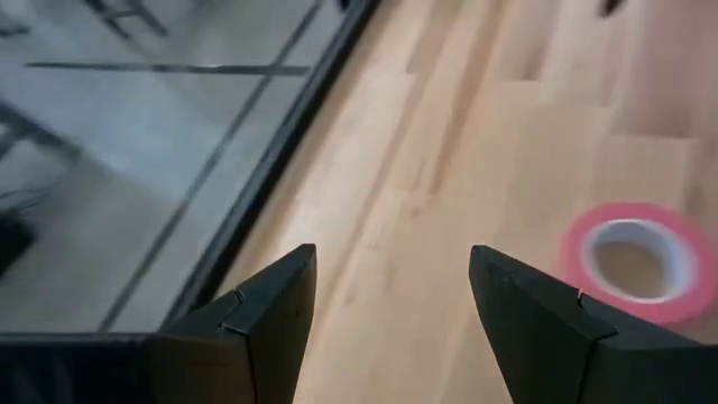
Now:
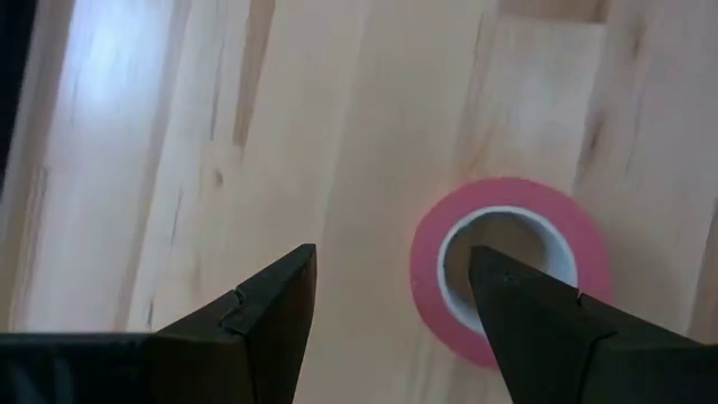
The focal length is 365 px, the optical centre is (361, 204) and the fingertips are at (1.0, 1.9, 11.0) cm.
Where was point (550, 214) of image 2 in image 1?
[664, 223]
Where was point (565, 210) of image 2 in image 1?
[676, 221]
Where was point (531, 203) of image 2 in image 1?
[649, 217]
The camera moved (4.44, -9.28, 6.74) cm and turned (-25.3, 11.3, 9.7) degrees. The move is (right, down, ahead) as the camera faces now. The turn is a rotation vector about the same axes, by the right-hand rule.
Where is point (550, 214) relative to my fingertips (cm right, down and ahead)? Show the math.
In image 1: (664, 223)
Lens distortion: small
Without the rotation = (664, 223) rotated by (25.3, -11.3, -9.7) degrees = (567, 17)
Disparity in y = 17 - 214 = -197 px
Pixels from centre = 17 - 204 = -187 px
Depth = (focal length · move down - pixels from centre · move ahead) / disparity = (365 · (-9.28) - (-187) · 6.74) / (-197) = (-3387.2 - (-1260.38)) / (-197) = -2126.82 / (-197) = 10.8 cm
Right of the camera = (x - centre x) · depth / focal length = (550 - 361) · 10.8 / 365 = 5.6 cm
Down from the camera = (y - centre y) · depth / focal length = (214 - 204) · 10.8 / 365 = 0.3 cm
From the fingertips = (right, down, depth) - fingertips = (5.6, 0.3, 10.8) - (1.0, 1.9, 11.0) = (4.6, -1.6, -0.2) cm
Between the fingers? maybe
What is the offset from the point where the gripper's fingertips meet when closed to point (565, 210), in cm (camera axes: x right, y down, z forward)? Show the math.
In image 1: (676, 221)
Lens distortion: small
Without the rotation = (676, 221) rotated by (25.3, -11.3, -9.7) degrees = (577, 14)
Disparity in y = 14 - 210 = -196 px
Pixels from centre = 14 - 204 = -190 px
Depth = (focal length · move down - pixels from centre · move ahead) / disparity = (365 · (-9.28) - (-190) · 6.74) / (-196) = (-3387.2 - (-1280.6)) / (-196) = -2106.6 / (-196) = 10.7 cm
Right of the camera = (x - centre x) · depth / focal length = (565 - 361) · 10.7 / 365 = 6.0 cm
Down from the camera = (y - centre y) · depth / focal length = (210 - 204) · 10.7 / 365 = 0.2 cm
From the fingertips = (right, down, depth) - fingertips = (6.0, 0.2, 10.7) - (1.0, 1.9, 11.0) = (5.0, -1.7, -0.3) cm
Between the fingers? no
